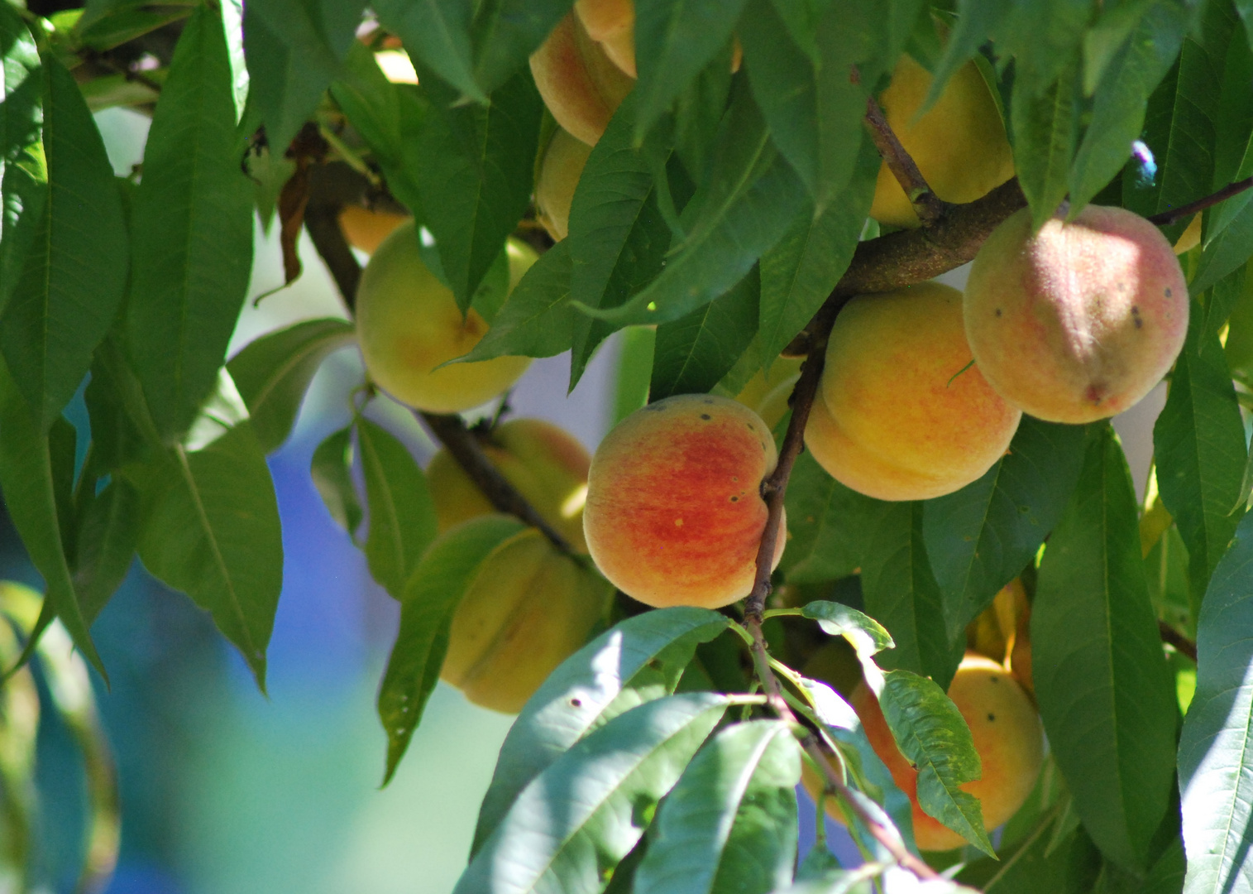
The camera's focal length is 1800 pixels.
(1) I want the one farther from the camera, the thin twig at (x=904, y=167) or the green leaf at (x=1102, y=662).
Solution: green leaf
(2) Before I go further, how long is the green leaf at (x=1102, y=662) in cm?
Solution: 13.7
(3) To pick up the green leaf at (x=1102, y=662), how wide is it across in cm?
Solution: 4.0
